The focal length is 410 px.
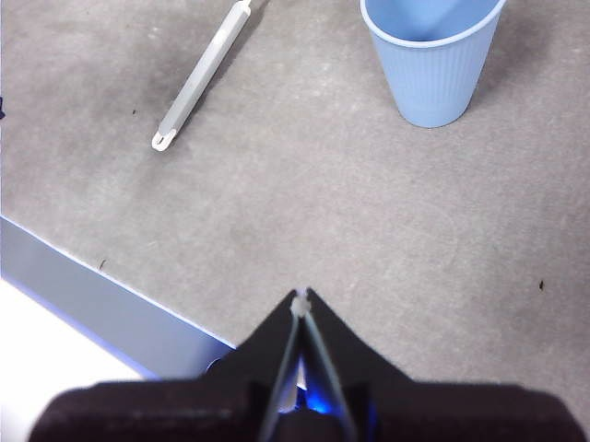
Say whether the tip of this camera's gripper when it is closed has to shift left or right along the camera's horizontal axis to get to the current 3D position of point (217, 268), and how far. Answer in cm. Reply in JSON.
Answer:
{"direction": "left", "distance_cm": 7.0}

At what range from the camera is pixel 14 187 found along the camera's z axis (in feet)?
1.436

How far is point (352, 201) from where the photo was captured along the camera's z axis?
0.328 m

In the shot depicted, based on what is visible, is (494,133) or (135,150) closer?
(494,133)

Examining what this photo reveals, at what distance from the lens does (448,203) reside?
0.306 m

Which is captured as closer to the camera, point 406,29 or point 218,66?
point 406,29

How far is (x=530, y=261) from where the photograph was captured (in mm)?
278

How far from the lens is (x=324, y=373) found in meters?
0.089

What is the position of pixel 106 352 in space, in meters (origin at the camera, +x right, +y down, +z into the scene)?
(-0.165, 0.112, 0.351)

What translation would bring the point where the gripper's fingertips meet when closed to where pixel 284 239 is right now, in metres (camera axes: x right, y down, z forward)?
(-0.014, -0.010, 0.199)

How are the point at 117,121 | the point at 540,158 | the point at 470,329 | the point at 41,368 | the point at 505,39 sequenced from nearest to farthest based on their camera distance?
the point at 470,329 < the point at 540,158 < the point at 505,39 < the point at 41,368 < the point at 117,121

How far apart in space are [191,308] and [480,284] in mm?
219

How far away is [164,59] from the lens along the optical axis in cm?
43.7

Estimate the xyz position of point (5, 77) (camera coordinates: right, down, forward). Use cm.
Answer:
(-36.2, -17.3, 50.5)

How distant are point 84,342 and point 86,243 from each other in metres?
0.088

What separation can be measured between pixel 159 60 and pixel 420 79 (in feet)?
0.968

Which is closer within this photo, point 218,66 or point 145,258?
point 145,258

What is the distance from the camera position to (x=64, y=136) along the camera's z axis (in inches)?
17.35

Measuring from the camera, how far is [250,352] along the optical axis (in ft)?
0.294

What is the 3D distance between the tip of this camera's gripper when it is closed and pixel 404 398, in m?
0.079

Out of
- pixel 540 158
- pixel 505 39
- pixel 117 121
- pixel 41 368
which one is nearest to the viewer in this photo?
pixel 540 158

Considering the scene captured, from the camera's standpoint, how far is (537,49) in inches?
12.82

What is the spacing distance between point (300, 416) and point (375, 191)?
262mm

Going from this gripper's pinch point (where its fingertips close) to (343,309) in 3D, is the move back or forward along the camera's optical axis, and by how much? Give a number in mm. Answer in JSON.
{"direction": "forward", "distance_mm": 168}

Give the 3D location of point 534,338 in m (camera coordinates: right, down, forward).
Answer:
(0.146, 0.075, 0.263)

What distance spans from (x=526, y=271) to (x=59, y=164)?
1.432 feet

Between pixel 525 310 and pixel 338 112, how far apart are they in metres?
0.208
